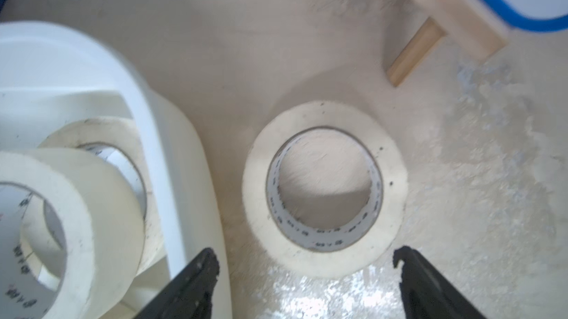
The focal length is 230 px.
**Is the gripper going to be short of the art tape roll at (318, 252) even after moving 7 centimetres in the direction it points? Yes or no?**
No.

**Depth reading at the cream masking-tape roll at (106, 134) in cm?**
Approx. 17.1 centimetres.

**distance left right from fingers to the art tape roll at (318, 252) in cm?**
0.5 centimetres right.

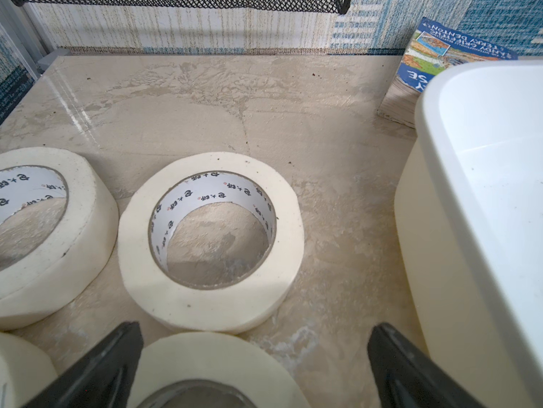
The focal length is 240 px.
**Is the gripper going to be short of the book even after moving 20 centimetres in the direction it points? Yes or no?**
Yes.

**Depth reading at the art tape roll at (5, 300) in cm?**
Approx. 12.4 centimetres.

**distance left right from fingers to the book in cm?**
22.8 centimetres right.

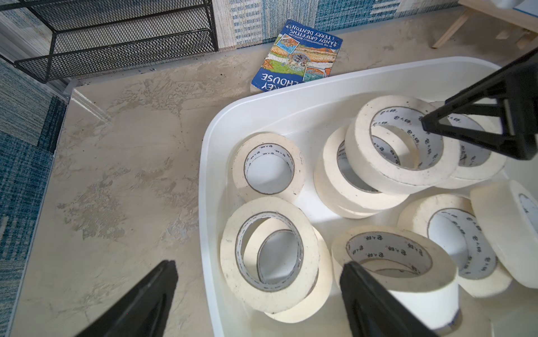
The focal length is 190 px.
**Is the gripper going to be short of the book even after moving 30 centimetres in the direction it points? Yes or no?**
Yes.

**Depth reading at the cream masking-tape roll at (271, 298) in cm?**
Approx. 19.8 centimetres.

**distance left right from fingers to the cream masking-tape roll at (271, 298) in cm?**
0.9 centimetres right.

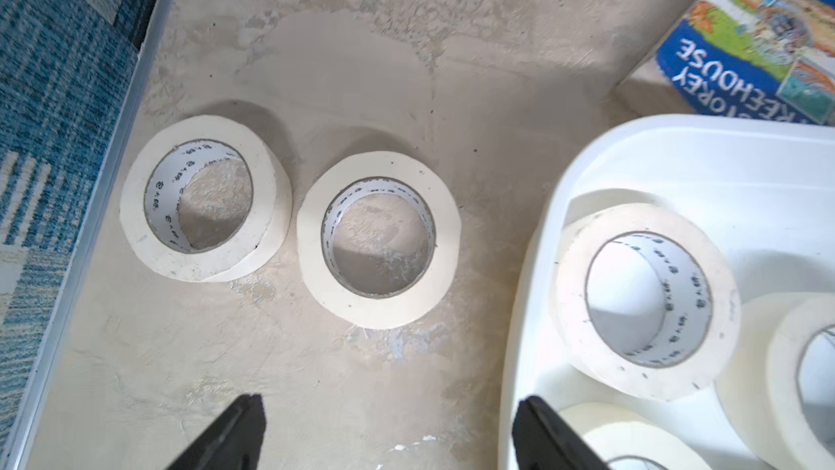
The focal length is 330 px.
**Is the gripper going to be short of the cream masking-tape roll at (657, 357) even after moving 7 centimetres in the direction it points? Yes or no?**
Yes.

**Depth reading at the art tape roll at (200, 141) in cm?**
Approx. 24.9 centimetres.

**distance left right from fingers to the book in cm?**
28.2 centimetres right.

